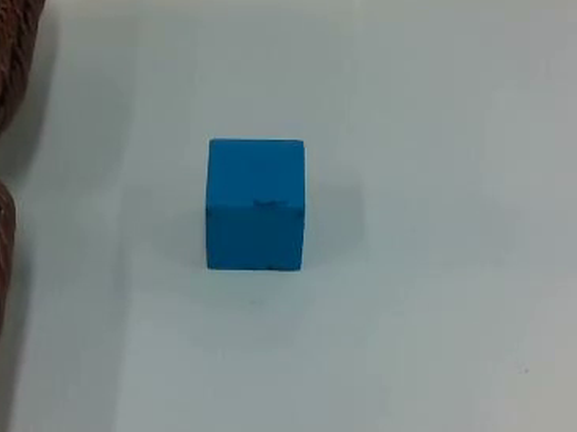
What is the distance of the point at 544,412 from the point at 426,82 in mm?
240

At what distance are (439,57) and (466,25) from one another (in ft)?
0.13

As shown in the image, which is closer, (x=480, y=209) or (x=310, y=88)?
(x=480, y=209)

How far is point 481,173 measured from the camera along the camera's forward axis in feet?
1.82

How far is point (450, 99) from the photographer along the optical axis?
0.60 m

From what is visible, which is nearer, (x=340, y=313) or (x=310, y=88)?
(x=340, y=313)

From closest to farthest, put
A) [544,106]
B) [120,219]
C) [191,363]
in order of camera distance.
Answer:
[191,363]
[120,219]
[544,106]

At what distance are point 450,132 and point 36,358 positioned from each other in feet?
0.91

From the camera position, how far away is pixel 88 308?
1.562 ft

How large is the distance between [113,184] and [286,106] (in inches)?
4.75

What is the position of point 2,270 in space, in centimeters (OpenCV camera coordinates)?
(-12.5, 2.4, 41.2)

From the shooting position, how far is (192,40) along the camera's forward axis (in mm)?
631

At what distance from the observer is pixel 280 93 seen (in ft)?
1.96

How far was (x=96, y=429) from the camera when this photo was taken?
42.8cm

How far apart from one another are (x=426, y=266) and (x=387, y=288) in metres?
0.03

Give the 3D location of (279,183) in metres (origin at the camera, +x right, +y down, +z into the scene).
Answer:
(-0.005, -0.016, 0.474)

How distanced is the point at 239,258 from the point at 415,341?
9.8 centimetres

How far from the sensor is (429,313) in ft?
1.59

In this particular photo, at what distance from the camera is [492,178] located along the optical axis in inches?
21.75

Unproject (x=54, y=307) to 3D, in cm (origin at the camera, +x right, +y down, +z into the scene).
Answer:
(-11.8, 4.6, 47.6)

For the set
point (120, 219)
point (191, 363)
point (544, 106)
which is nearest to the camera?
point (191, 363)

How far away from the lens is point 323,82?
606 mm

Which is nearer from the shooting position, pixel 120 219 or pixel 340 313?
pixel 340 313
